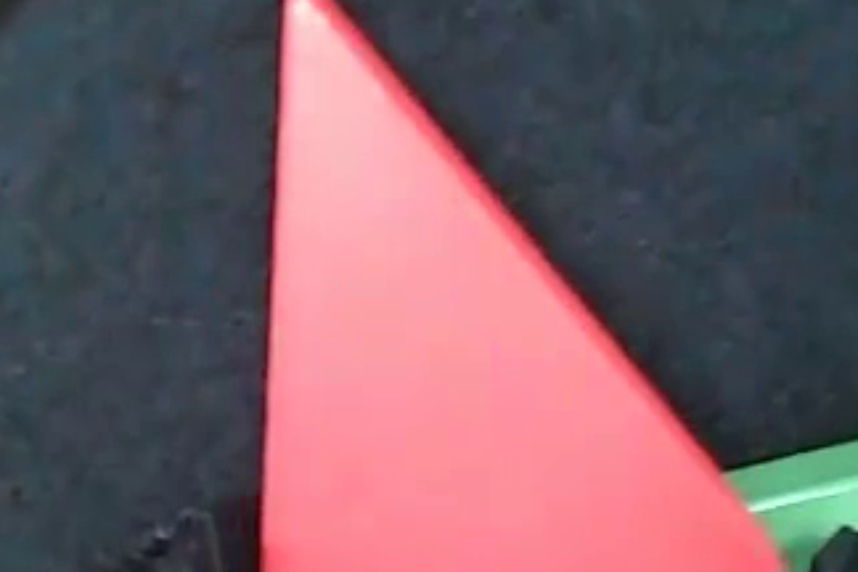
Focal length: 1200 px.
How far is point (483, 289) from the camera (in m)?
0.11
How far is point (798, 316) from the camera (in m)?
0.12
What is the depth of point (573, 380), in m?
0.11
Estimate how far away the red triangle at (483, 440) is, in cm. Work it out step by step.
Physical span ≈ 4.2 cm
Edges: (265, 431), (707, 450)
Span in the image = √((707 − 265)² + (450 − 431)²) = 442 px
Depth = focal length × physical span / span in the image = 1200 × 4.2 / 442 = 11.4 cm
